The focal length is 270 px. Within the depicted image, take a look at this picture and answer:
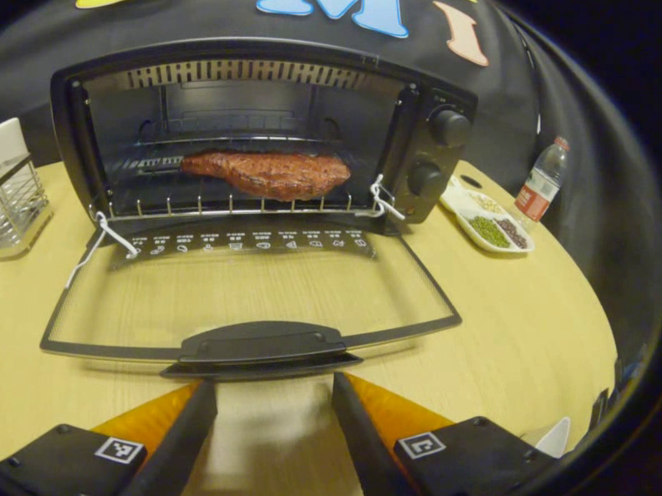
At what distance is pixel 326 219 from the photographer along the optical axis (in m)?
0.280

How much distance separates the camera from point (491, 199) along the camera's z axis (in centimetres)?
45.0

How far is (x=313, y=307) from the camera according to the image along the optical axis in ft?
0.684

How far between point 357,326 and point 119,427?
17.8 cm

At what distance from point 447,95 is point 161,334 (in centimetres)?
32.2

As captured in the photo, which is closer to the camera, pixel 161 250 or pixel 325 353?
pixel 325 353

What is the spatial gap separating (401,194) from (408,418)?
0.746 feet

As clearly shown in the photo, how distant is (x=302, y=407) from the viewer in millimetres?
145

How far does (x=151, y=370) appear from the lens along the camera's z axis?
0.132 metres

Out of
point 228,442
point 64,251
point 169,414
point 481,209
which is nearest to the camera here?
point 169,414

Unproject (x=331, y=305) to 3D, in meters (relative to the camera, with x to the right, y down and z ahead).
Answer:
(0.001, 0.053, 0.215)

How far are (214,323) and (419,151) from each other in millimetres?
244

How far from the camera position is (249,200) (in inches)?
8.93

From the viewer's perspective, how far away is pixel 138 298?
0.170 meters

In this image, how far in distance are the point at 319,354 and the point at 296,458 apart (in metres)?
0.082

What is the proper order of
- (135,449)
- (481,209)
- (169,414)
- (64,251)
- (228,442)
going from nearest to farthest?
(135,449) < (169,414) < (228,442) < (64,251) < (481,209)

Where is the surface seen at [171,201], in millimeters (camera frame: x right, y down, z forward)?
(-141, -51, 207)

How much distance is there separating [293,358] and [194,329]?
3.30 inches

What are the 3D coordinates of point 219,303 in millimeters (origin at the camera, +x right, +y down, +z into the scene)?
(-85, 49, 190)

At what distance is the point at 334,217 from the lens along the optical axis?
0.279 metres

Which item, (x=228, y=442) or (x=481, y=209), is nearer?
(x=228, y=442)

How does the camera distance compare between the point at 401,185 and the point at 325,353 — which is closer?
the point at 325,353

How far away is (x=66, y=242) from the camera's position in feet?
0.620
